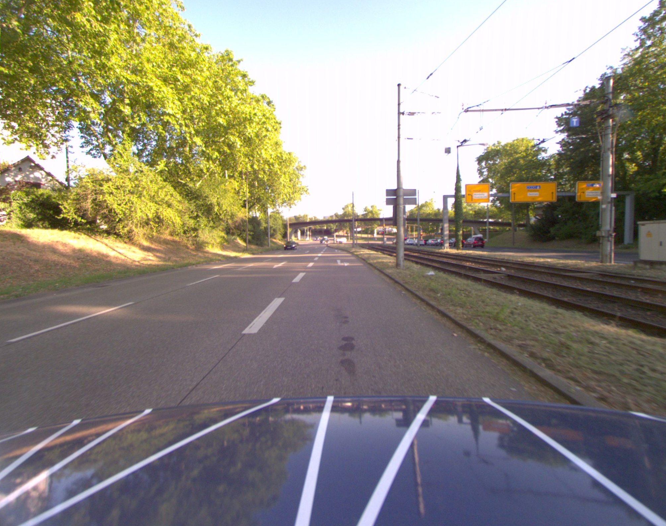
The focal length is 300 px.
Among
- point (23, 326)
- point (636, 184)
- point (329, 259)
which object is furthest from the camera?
point (636, 184)

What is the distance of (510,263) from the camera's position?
1792 cm

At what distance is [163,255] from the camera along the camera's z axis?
2158 centimetres

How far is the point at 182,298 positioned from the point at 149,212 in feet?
50.3

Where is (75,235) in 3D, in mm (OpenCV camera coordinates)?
(-15909, -1710, 18477)

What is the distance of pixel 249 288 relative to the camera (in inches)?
417

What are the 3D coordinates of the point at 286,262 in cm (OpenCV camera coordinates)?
(-346, -9, 2210)

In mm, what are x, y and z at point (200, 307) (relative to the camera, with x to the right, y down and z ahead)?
(-3395, 1129, 7772)

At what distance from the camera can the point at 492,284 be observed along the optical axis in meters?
9.54

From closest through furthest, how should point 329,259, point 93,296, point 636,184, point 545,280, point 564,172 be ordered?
1. point 93,296
2. point 545,280
3. point 329,259
4. point 636,184
5. point 564,172

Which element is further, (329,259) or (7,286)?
(329,259)

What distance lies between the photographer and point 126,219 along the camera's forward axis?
58.8 ft

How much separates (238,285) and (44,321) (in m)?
5.54

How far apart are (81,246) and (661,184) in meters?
45.9

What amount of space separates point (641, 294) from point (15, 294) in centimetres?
1820

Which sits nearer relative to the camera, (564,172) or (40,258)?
(40,258)

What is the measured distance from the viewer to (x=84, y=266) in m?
14.8

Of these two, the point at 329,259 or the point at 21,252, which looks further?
the point at 329,259

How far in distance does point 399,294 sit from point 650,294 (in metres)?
6.47

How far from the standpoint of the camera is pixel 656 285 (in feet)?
30.6

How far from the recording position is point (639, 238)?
11554mm

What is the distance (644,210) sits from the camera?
32.2 metres

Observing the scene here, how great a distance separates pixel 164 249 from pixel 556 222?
168 feet
